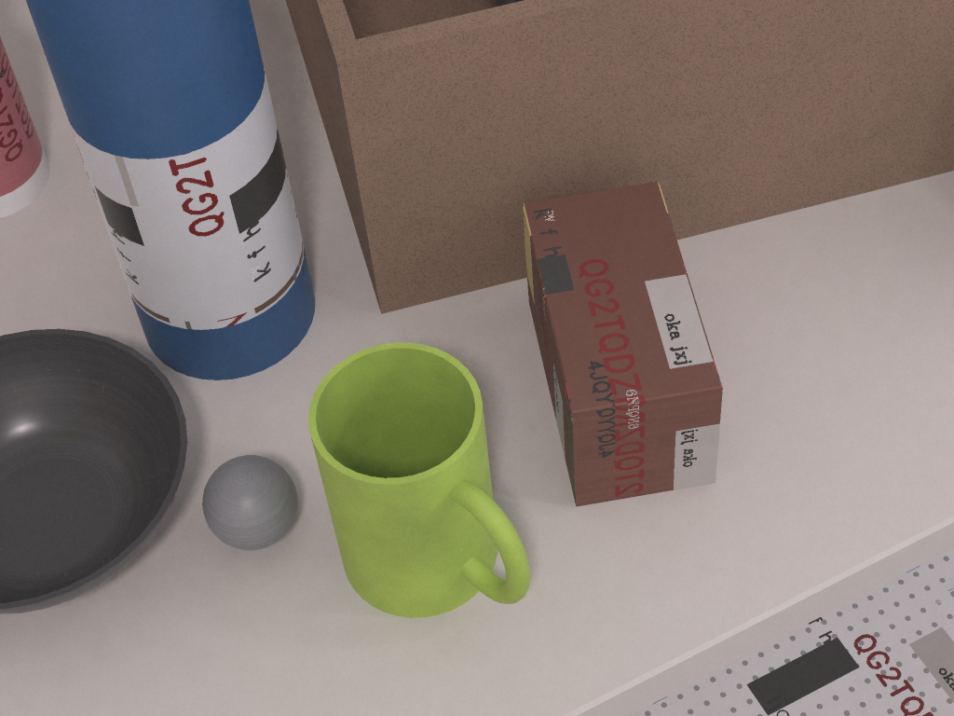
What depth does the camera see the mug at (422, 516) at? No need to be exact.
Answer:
69 centimetres
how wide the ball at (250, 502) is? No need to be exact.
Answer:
4 centimetres
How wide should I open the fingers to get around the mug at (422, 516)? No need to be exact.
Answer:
7 centimetres
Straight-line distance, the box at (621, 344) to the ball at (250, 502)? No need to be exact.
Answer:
18 centimetres
